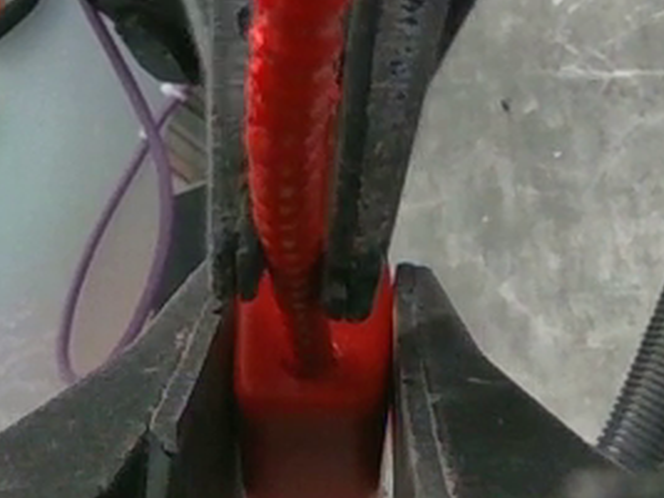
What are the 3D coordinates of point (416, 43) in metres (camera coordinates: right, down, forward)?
(0.008, -0.018, 0.095)

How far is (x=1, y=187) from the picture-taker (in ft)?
2.561

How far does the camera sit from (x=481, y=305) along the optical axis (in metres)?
0.481

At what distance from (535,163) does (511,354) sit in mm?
95

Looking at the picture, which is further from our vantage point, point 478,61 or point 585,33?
point 478,61

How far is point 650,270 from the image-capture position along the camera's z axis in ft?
1.433

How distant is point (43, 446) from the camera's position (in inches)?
3.39

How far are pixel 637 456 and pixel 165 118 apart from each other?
0.400 meters

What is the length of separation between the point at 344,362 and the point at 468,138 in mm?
421

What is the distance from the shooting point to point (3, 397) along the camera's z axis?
2.153 feet

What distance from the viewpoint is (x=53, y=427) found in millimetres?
91

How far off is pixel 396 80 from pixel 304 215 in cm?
1.5

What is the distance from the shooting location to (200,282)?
133 mm

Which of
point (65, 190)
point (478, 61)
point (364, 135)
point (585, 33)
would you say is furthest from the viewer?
point (65, 190)

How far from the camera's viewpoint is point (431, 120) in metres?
0.554

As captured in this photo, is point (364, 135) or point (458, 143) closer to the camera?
point (364, 135)

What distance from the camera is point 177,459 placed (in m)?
0.095

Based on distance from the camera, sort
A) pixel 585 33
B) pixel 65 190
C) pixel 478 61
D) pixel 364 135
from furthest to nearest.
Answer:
pixel 65 190
pixel 478 61
pixel 585 33
pixel 364 135

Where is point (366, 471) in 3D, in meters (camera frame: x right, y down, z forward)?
(0.004, 0.025, 0.126)

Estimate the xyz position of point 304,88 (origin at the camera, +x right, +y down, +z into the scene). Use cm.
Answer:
(-0.2, -1.3, 8.5)

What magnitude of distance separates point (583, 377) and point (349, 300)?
342 millimetres

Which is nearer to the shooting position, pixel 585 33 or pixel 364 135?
pixel 364 135

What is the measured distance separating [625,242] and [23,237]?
431mm
